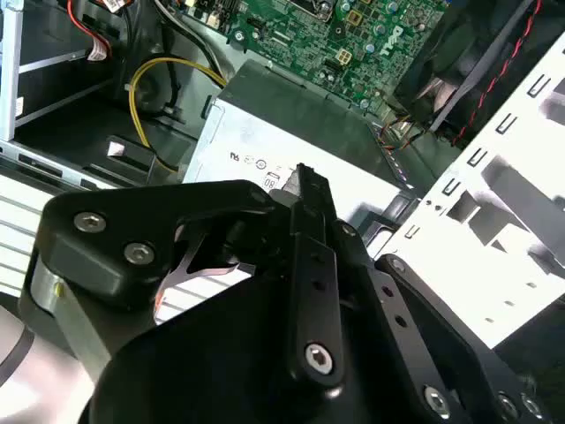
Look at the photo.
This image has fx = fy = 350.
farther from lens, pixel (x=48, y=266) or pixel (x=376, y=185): Pixel (x=376, y=185)
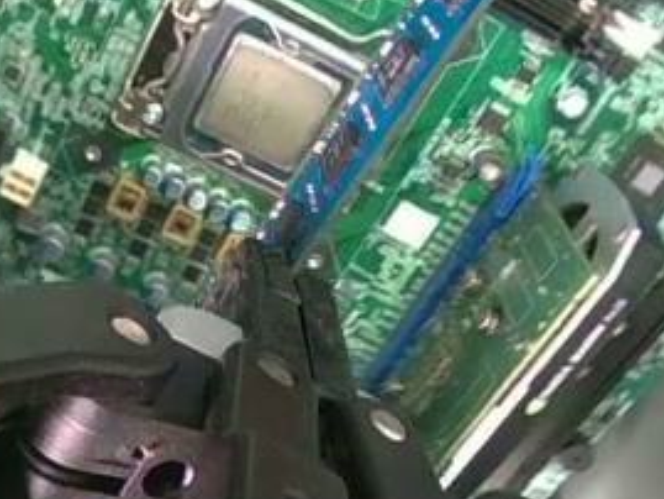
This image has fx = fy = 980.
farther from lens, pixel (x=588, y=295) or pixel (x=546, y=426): Pixel (x=546, y=426)
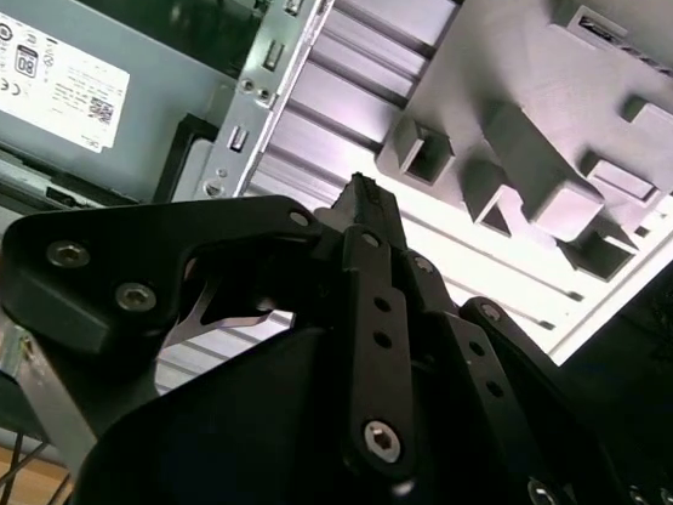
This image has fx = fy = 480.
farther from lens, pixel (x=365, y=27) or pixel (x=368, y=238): Pixel (x=365, y=27)
